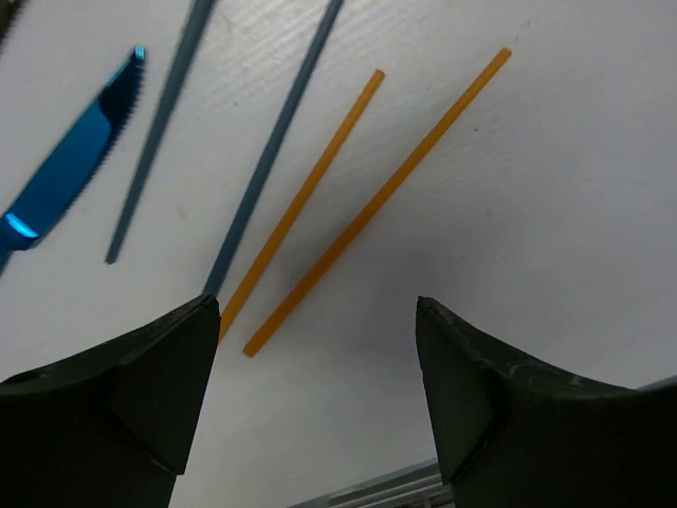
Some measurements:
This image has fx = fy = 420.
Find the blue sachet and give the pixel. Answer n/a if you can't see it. n/a
